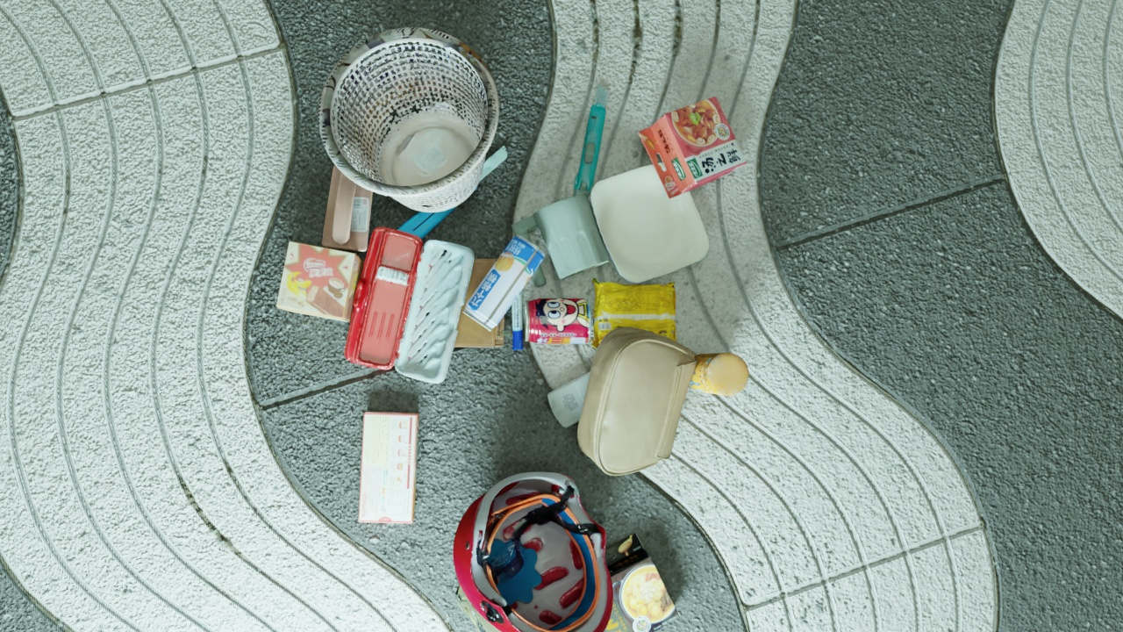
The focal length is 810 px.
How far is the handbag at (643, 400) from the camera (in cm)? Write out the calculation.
Edge pixels: (650, 331), (610, 475)
True span ≈ 21.0 cm
Span in the image = √((650 − 610)² + (475 − 331)²) = 149 px
Depth = focal length × true span / span in the image = 810 × 21.0 / 149 = 114.2 cm
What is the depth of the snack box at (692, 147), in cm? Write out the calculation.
Edge pixels: (652, 164), (731, 128)
True span ≈ 12.9 cm
Span in the image = √((731 − 652)² + (164 − 128)²) = 87 px
Depth = focal length × true span / span in the image = 810 × 12.9 / 87 = 120.1 cm
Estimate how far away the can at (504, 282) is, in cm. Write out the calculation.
Edge pixels: (532, 243), (476, 322)
True span ≈ 13.6 cm
Span in the image = √((532 − 476)² + (322 − 243)²) = 97 px
Depth = focal length × true span / span in the image = 810 × 13.6 / 97 = 113.6 cm
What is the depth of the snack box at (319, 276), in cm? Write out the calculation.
Edge pixels: (281, 275), (355, 290)
True span ≈ 10.6 cm
Span in the image = √((355 − 281)² + (290 − 275)²) = 76 px
Depth = focal length × true span / span in the image = 810 × 10.6 / 76 = 113.0 cm
